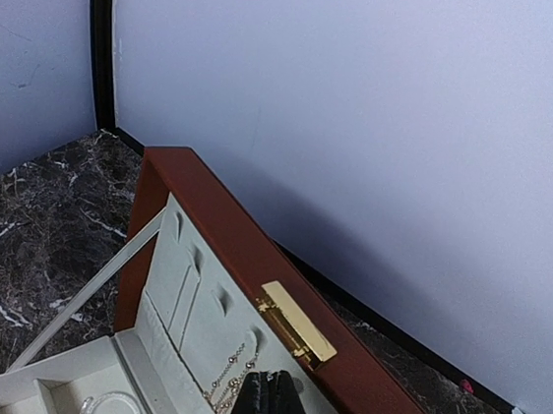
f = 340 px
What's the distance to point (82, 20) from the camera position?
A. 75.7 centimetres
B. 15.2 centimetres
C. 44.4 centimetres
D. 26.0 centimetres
C
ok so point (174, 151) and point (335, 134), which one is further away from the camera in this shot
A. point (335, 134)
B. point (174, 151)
A
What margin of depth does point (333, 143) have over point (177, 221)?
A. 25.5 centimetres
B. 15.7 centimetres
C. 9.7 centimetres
B
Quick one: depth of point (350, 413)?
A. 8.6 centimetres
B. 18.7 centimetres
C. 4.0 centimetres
A
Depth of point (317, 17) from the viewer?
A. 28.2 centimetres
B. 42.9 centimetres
A
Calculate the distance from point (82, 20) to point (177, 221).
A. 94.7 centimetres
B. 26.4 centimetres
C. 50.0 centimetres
C
